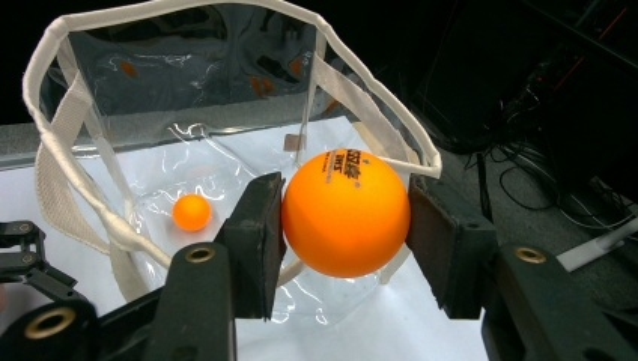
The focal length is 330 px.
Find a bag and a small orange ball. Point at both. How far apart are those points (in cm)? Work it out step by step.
Bag: pixel (188, 94), depth ≈ 35.0 cm
Small orange ball: pixel (191, 206), depth ≈ 34.8 cm
Offset across the image ≈ 12.1 cm
Depth offset = 35.0 − 34.8 = 0.2 cm
Straight-line distance = √(offset across the image² + depth offset²) = √(12.1² + 0.2²) = 12.1 cm
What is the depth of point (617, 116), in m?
1.215
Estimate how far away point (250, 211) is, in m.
0.077
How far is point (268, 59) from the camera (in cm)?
35.8
